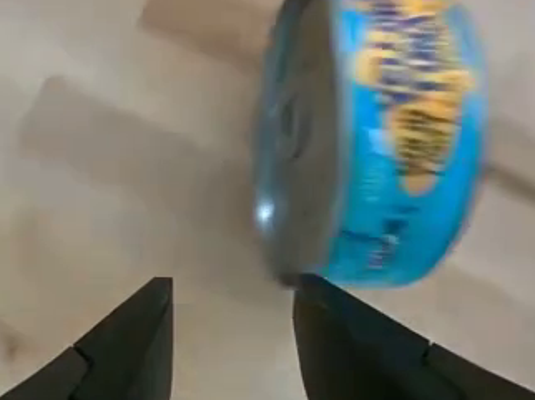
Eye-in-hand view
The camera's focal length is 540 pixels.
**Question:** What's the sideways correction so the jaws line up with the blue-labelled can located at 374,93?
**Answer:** Right: 2.9cm.

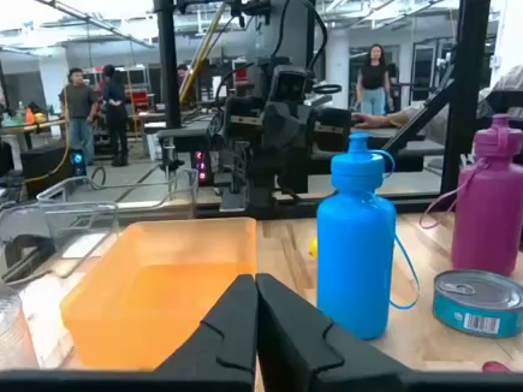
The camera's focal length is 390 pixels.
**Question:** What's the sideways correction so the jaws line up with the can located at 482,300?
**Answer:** Right: 25.0cm.

